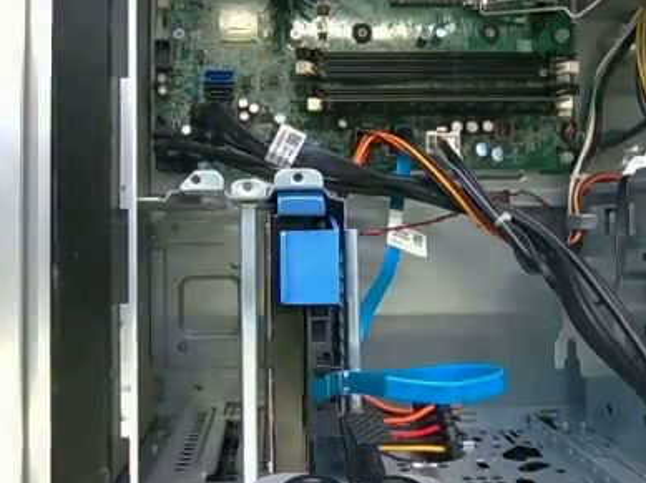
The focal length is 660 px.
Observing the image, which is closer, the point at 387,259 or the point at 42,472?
the point at 387,259

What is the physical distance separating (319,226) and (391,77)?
0.509ft

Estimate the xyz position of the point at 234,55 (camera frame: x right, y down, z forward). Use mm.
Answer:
(-50, -106, 369)

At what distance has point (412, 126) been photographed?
14.35 inches

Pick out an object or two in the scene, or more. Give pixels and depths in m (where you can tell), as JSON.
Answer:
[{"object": "disk", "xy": [311, 282], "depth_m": 0.237}, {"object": "blue data cable", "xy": [411, 379]}]

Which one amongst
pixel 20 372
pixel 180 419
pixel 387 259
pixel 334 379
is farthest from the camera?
pixel 20 372

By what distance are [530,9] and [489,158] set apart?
0.290 ft

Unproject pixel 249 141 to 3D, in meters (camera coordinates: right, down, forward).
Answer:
(-0.035, -0.048, 0.313)

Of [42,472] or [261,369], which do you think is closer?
[261,369]

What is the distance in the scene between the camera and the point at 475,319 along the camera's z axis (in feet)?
1.319

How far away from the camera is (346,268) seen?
24.6 cm

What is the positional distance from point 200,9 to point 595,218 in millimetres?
247

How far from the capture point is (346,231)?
24.8cm

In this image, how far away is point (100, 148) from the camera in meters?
0.212

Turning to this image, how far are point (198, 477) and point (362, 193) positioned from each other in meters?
0.147

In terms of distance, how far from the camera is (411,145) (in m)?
0.337

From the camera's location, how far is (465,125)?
14.69 inches

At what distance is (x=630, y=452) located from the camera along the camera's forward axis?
13.69 inches
